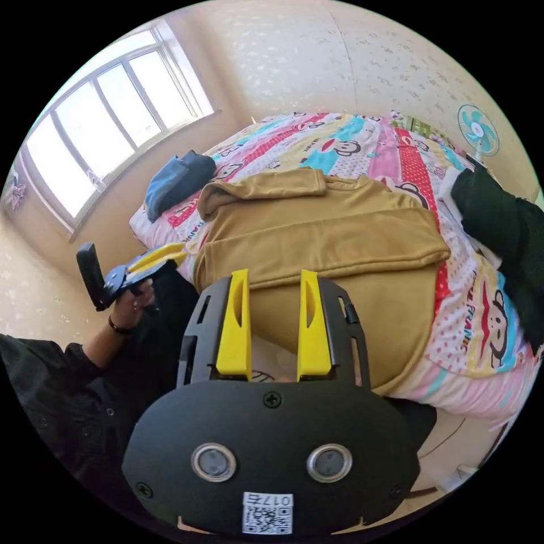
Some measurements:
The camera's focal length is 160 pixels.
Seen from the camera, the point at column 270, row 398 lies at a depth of 0.046 metres.
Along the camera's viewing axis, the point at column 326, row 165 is 0.459 metres out.
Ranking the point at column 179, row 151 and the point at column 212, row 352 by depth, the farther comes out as the point at column 179, row 151.
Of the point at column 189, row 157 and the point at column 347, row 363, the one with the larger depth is the point at column 189, row 157.
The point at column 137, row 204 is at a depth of 1.070 metres.
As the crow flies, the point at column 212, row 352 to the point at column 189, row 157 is 0.888 metres.
